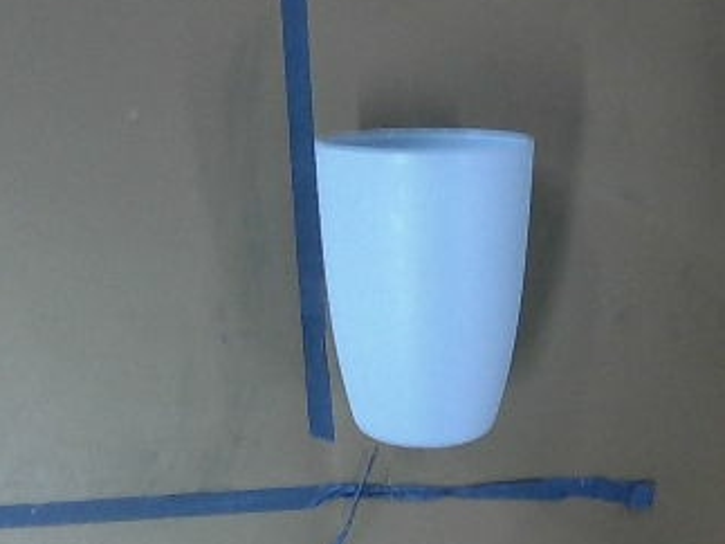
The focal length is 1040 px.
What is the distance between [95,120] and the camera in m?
0.410

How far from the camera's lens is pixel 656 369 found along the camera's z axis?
424 millimetres

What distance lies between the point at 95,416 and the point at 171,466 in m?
0.037

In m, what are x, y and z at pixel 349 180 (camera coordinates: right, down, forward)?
(-0.004, -0.030, 0.348)

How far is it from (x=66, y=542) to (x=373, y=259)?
0.625 ft

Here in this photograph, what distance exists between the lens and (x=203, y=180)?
16.27 inches

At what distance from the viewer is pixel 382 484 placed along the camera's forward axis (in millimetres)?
431

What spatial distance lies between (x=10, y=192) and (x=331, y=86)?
133 mm

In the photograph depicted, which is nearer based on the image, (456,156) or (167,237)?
(456,156)

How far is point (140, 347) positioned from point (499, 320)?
0.151 metres

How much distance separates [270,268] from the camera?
0.418 meters

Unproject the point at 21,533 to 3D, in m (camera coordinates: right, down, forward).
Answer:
(-0.141, 0.108, 0.433)

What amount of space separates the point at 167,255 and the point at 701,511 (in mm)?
244

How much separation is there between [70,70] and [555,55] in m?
0.189

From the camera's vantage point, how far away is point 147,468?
42.9 centimetres

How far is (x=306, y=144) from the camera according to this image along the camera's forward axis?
1.350 ft

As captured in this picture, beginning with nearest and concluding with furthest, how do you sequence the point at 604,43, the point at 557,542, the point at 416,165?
the point at 416,165 → the point at 604,43 → the point at 557,542

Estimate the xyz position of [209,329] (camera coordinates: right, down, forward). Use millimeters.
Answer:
(-62, 23, 422)

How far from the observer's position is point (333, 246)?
365mm

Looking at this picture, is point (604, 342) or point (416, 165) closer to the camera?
point (416, 165)

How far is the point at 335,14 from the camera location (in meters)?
0.405

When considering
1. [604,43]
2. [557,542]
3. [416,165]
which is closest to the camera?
[416,165]
